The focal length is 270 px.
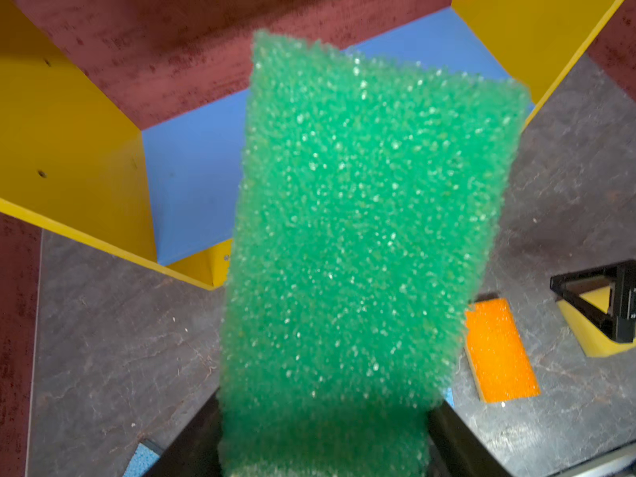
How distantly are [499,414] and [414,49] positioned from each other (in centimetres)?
47.4

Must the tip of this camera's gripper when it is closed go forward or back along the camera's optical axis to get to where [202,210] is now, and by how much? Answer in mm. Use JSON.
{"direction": "forward", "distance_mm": 242}

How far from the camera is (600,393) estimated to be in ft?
1.094

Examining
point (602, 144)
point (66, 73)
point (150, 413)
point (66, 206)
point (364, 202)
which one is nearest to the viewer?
point (364, 202)

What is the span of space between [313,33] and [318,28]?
0.013 metres

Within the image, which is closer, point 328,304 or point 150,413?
point 328,304

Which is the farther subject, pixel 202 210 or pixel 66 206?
pixel 202 210

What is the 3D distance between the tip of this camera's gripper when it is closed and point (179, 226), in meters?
0.301

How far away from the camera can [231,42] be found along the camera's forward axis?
49.6 cm

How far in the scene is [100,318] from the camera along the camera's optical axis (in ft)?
1.531

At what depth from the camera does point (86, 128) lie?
0.286m

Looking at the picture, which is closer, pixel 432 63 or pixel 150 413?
pixel 432 63

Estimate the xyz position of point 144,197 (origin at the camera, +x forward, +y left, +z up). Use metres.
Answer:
(0.345, 0.219, 0.049)

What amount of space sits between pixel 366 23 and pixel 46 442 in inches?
34.23

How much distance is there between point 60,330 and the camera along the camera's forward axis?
1.538 feet

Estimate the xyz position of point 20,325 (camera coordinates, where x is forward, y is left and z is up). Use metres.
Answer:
(0.508, 0.547, -0.149)

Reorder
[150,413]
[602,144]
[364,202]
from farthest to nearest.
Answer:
1. [602,144]
2. [150,413]
3. [364,202]

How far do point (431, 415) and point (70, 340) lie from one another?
0.599 metres

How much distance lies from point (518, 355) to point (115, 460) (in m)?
0.570

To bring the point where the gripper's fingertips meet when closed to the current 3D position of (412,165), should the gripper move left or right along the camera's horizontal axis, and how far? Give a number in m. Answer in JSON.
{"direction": "right", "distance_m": 0.019}

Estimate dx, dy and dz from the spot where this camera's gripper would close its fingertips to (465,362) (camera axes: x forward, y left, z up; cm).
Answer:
(27.2, -20.2, -10.9)

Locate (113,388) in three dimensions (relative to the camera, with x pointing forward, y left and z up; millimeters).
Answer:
(424, 315, -216)

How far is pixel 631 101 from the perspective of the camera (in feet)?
1.494

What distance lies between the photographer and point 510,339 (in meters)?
0.350

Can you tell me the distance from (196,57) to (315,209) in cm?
58.0

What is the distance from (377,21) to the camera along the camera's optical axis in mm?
547

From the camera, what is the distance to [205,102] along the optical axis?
22.96 inches
